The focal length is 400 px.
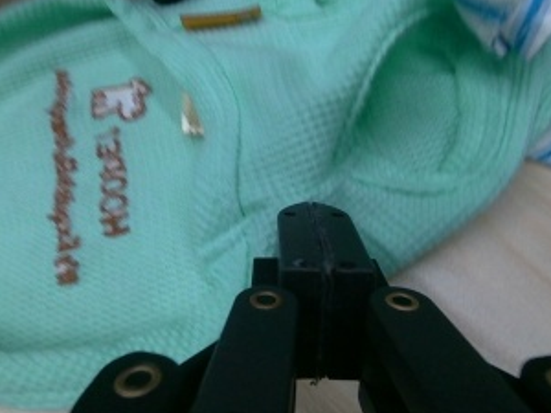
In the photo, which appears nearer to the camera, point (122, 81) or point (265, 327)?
point (265, 327)

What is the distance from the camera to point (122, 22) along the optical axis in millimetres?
161

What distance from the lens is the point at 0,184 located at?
13.1 cm

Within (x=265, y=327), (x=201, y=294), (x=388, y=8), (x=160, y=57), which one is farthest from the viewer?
(x=160, y=57)

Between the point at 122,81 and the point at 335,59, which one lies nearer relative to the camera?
the point at 335,59

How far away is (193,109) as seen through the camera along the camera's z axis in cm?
12.9

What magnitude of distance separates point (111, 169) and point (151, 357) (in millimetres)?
85

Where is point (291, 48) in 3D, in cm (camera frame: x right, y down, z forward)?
(0.6, -5.6, 14.1)

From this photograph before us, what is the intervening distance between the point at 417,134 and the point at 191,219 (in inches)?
2.68

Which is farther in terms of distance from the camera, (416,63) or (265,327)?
(416,63)

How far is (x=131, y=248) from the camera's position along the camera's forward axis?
108 millimetres

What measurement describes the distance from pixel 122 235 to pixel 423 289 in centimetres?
8.4

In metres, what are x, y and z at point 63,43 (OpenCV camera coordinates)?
(-0.088, -0.068, 0.163)

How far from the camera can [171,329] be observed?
9.3 centimetres

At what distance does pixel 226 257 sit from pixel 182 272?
0.012m

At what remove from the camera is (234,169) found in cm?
10.8

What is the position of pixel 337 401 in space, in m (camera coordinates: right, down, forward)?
(0.015, 0.046, 0.094)

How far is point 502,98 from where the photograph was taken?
0.351ft

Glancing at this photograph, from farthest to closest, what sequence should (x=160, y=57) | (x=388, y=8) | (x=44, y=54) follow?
(x=44, y=54)
(x=160, y=57)
(x=388, y=8)

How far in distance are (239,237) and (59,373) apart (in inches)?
1.97

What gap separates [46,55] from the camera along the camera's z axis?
16.2cm

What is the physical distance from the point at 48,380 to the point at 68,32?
0.141 metres

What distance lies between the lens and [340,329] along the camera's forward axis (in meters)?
0.075
